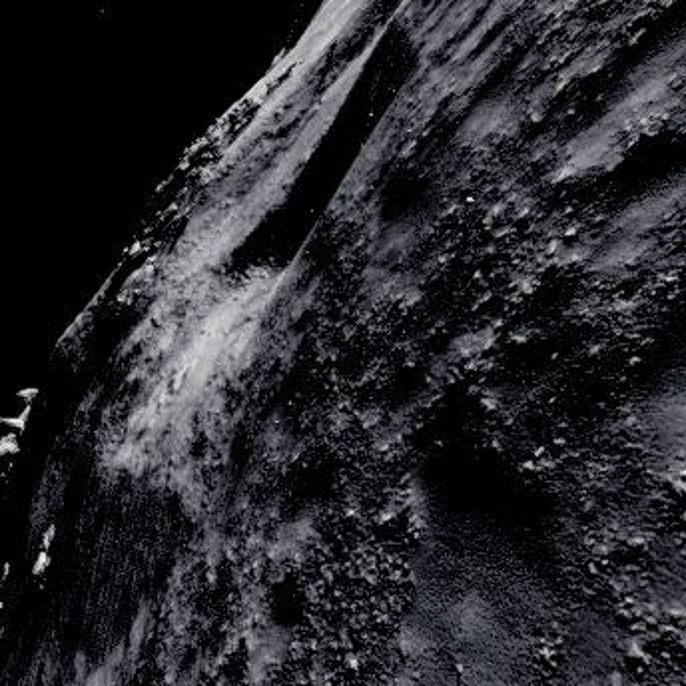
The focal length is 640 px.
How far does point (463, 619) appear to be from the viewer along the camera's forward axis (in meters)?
3.19

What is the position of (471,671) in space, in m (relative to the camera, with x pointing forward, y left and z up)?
(3.00, -0.59, -1.48)

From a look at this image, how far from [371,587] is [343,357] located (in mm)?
2694

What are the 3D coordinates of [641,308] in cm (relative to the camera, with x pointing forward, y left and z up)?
(291, -137, 17)

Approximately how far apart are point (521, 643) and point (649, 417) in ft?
3.60

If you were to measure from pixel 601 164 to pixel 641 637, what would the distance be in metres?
2.53

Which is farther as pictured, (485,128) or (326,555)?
(485,128)

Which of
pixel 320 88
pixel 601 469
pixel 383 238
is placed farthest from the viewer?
pixel 320 88

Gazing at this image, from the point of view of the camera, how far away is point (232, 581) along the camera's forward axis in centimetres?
665

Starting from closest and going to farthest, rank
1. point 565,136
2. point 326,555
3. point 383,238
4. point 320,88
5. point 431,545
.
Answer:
1. point 431,545
2. point 565,136
3. point 326,555
4. point 383,238
5. point 320,88

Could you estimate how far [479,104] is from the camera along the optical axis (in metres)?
5.92

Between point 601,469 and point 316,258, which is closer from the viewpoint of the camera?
point 601,469

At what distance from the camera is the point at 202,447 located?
35.4ft

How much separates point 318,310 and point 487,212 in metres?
3.68

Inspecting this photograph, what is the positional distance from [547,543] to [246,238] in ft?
65.5

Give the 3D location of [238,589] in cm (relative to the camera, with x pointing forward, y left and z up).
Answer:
(638, 102, -237)

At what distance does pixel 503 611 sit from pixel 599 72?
3351 millimetres

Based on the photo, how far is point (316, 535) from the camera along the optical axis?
5230mm

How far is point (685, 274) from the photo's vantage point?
275cm

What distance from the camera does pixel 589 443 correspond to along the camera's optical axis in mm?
2877

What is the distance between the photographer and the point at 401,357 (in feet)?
16.8

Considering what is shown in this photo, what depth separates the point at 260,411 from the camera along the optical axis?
863cm

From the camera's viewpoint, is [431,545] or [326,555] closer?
[431,545]
